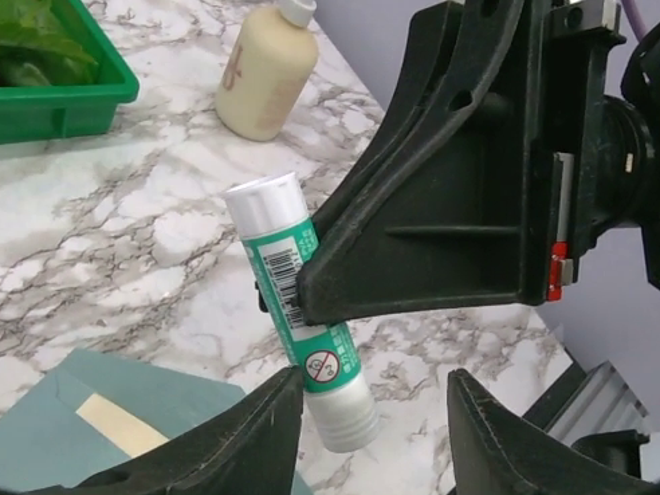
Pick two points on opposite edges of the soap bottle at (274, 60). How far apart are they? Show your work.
Real span ≈ 7.6 cm
Edges: (236, 45), (311, 74)
Span in the image = √((311 - 236)² + (74 - 45)²) = 80 px
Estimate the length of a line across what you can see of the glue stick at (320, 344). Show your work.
Real span ≈ 8.1 cm
Edges: (257, 180), (360, 446)
Span in the image = √((360 - 257)² + (446 - 180)²) = 285 px
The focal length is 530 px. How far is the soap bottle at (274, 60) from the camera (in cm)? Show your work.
Depth = focal length · real span / span in the image = 530 · 7.6 / 80 = 50.4 cm
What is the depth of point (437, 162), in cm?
16.3
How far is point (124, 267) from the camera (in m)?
0.42
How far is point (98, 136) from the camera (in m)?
0.47
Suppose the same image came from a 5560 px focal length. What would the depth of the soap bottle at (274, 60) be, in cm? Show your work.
Depth = focal length · real span / span in the image = 5560 · 7.6 / 80 = 528.2 cm
